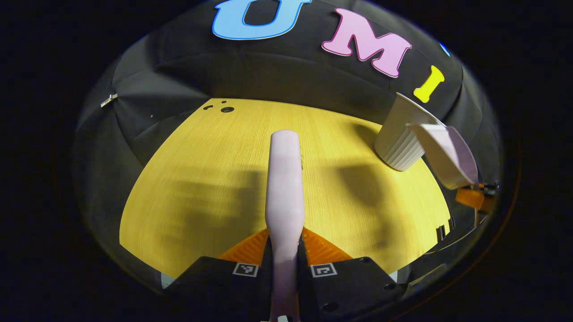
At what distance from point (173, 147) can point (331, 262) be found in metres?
0.442

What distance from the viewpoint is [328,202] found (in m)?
0.275

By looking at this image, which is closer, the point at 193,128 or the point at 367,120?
the point at 193,128

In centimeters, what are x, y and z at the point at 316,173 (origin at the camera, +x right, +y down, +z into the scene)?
(7.1, 2.6, 32.7)

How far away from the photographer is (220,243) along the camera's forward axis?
0.607 feet

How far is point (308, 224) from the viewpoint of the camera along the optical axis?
0.779 feet

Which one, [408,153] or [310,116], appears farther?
[310,116]

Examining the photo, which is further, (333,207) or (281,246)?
(333,207)

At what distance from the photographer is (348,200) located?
0.285 meters

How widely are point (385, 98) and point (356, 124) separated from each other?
0.659 ft

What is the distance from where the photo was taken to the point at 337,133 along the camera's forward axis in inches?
18.33

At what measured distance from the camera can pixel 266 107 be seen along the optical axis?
527 millimetres

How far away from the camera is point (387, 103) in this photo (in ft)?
1.521

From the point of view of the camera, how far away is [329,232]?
22.7 cm

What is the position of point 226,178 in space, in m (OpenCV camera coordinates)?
(-0.123, 0.035, 0.276)

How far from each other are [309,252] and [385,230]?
0.871 feet

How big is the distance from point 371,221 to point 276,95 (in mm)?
585
